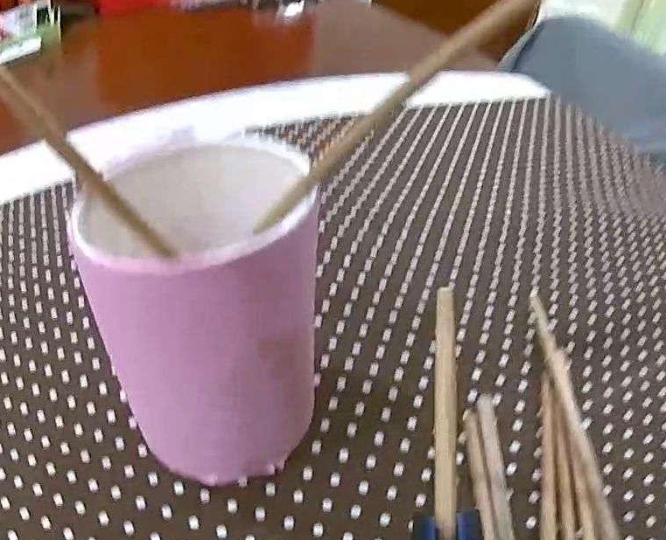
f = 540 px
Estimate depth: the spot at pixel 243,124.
44.0 cm.
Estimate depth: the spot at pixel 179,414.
17.8 cm.
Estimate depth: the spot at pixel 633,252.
34.3 cm.
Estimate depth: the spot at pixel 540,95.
56.5 cm.
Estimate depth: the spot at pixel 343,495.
19.9 cm.
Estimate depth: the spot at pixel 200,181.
20.2 cm.
